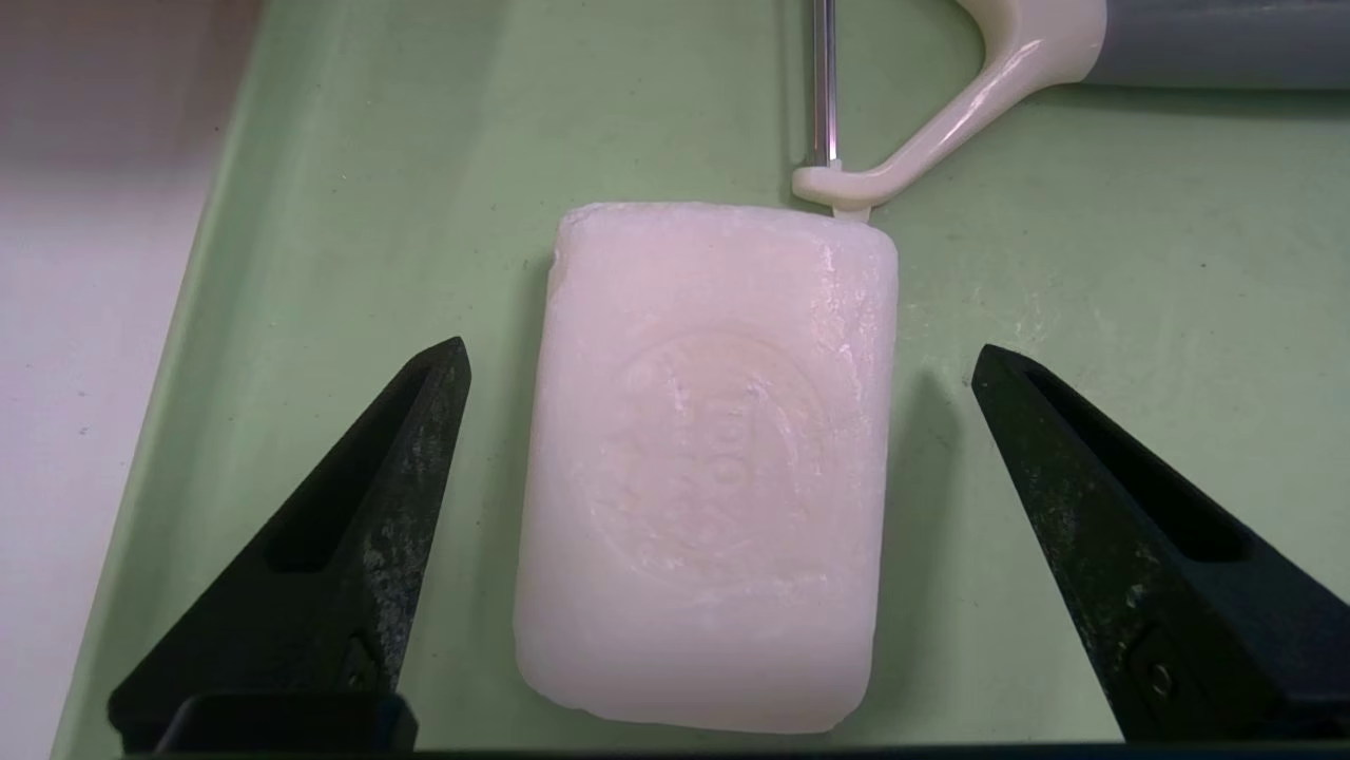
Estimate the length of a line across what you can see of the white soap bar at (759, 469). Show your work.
Physical size ≈ 5.9 cm
Opposite edges: (529, 451), (885, 480)
Apparent size = √((885 - 529)² + (480 - 451)²) = 357 px
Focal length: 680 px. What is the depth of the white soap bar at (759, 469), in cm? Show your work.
Depth = focal length × physical size / apparent size = 680 × 5.9 / 357 = 11.2 cm
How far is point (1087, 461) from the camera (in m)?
0.09
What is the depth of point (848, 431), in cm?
11.1
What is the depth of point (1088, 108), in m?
0.14
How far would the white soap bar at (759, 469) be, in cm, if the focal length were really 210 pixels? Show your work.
Depth = focal length × physical size / apparent size = 210 × 5.9 / 357 = 3.5 cm
